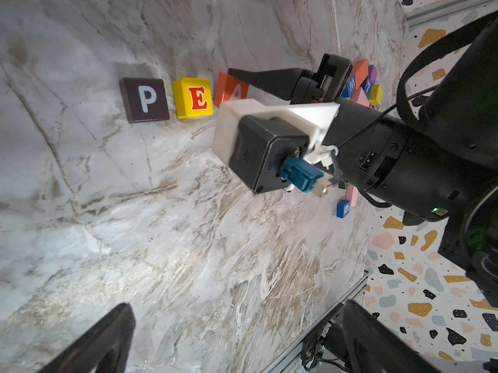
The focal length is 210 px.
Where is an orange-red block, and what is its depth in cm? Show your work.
Pixel: (232, 88)
Opposite edges: (216, 88), (247, 94)
Size in pixels = sqrt((247 - 216)^2 + (94 - 88)^2) = 32 px
Actual size ≈ 3.0 cm
Depth = focal length * actual size / size in pixels = 210 * 3.0 / 32 = 19.7 cm
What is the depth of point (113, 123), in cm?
16.3
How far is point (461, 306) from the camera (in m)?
0.57
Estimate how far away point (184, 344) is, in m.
0.25
